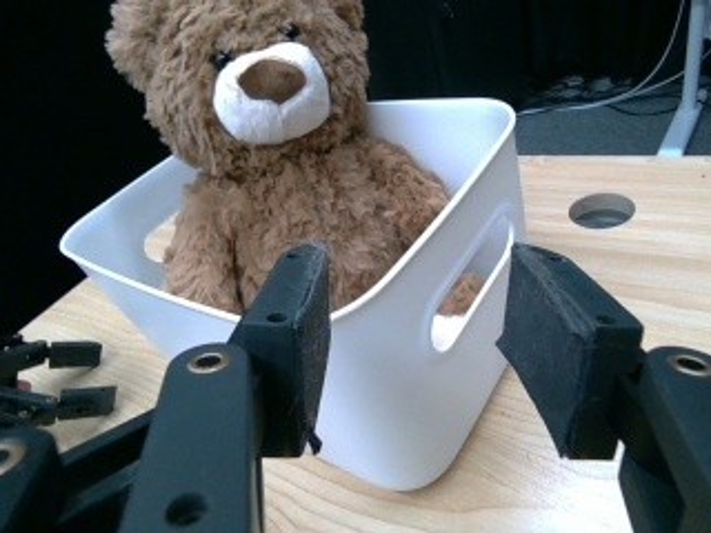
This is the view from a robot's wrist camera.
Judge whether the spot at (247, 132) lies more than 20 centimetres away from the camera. Yes
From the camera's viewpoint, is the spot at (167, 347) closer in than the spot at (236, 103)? No
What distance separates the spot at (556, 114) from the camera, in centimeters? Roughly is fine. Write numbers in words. One hundred eighty-five centimetres
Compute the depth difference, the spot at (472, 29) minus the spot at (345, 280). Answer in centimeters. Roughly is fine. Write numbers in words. One hundred thirty-eight centimetres
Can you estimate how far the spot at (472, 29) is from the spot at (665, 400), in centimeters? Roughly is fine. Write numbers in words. One hundred eighty-five centimetres
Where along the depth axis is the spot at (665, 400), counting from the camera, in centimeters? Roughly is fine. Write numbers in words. Six centimetres
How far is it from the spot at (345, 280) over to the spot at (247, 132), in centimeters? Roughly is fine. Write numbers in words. Ten centimetres
